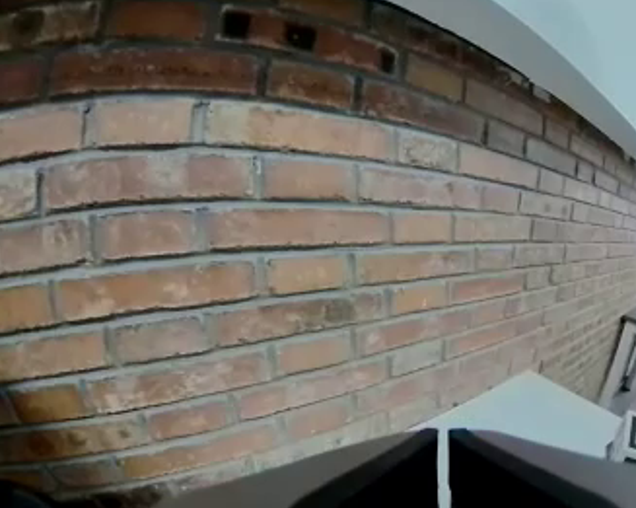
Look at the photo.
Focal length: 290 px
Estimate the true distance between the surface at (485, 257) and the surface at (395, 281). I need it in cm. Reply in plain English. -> The distance separating the surface at (485, 257) and the surface at (395, 281) is roughly 20.4 cm.
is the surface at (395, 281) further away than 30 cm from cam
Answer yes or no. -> yes
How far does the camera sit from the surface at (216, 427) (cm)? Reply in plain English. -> The picture puts the surface at (216, 427) at a depth of 38.5 cm.
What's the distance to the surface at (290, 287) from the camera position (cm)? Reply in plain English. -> Judging by eye, the surface at (290, 287) is 39.0 cm from the camera.
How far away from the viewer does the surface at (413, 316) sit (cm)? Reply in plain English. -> Looking through the camera, the surface at (413, 316) is about 45.9 cm away.
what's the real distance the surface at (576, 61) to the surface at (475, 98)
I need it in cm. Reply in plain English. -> Going straight from the surface at (576, 61) to the surface at (475, 98) covers 17.7 cm.
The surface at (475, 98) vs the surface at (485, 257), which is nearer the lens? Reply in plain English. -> The surface at (475, 98) and the surface at (485, 257) differ in depth, and the closer of them is the surface at (475, 98).
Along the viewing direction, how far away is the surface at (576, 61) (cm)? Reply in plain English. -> From the lens, the surface at (576, 61) is about 29.7 cm away.
